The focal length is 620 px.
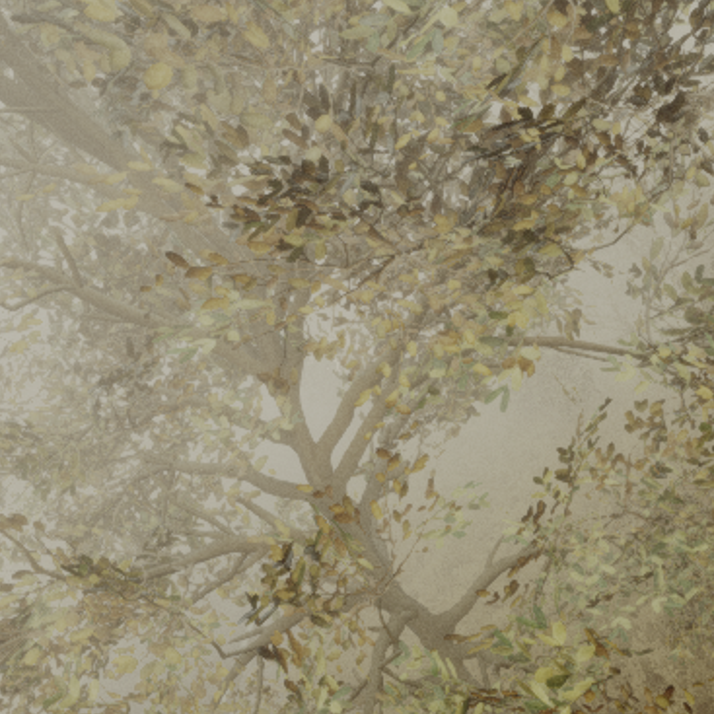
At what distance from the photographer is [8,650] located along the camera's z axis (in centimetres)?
592

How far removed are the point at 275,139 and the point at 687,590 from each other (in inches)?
227

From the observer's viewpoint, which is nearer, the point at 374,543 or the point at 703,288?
the point at 703,288

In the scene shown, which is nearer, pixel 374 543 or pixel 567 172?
pixel 567 172

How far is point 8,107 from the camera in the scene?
264 inches

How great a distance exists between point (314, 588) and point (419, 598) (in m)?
10.6

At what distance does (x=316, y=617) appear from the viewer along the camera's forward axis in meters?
3.83

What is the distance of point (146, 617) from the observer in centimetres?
531

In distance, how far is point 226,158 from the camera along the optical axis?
189 inches

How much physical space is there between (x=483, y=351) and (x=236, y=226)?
200cm

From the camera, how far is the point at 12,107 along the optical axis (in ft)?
22.0

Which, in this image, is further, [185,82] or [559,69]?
[185,82]

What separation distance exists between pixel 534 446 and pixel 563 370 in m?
2.55

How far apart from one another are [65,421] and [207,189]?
6.35 metres

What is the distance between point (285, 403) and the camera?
6.73 m

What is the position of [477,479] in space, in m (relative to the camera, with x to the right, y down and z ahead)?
(3.62, 3.69, 17.79)

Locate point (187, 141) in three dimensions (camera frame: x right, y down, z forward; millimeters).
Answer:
(-1223, -1582, 5291)

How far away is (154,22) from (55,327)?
21.8 feet

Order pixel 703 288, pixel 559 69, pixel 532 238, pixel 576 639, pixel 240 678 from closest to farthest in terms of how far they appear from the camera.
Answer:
1. pixel 559 69
2. pixel 532 238
3. pixel 703 288
4. pixel 576 639
5. pixel 240 678

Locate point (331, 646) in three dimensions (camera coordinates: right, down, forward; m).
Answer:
(-0.32, 3.89, 7.97)

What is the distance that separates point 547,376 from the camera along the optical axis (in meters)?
18.4

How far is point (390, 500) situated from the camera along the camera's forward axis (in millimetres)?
21113

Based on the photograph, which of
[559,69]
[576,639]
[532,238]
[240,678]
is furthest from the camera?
[240,678]
